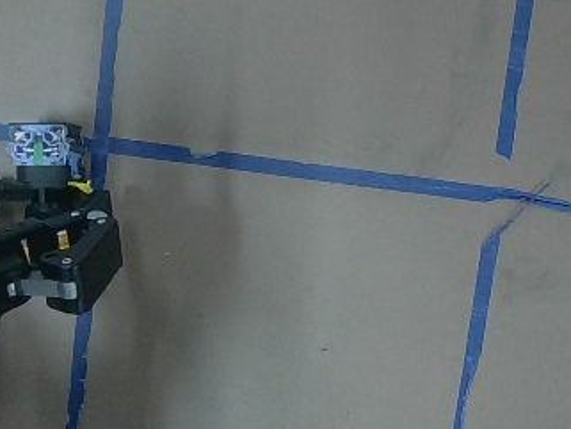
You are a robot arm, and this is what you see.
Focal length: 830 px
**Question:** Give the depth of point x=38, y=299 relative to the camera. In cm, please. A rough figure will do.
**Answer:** 53 centimeters

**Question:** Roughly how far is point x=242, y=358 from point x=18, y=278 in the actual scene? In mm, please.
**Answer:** 161 millimeters

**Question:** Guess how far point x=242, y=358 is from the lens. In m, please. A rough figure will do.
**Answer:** 0.52 meters

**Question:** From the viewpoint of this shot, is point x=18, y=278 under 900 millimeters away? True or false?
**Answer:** true

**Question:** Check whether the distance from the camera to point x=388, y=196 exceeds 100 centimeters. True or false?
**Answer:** false

